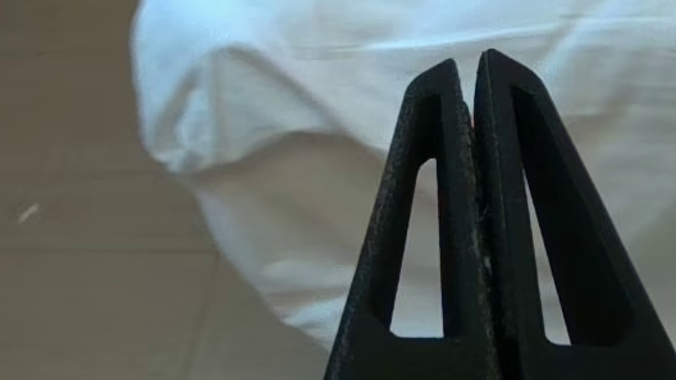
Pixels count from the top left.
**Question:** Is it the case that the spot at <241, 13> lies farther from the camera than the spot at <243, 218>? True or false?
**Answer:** False

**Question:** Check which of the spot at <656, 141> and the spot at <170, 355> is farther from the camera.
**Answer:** spot at <170, 355>

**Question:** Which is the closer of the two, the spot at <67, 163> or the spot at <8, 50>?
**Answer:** spot at <67, 163>

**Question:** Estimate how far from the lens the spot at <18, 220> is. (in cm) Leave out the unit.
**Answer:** 112.2

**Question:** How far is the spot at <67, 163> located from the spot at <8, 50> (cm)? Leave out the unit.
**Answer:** 31.7

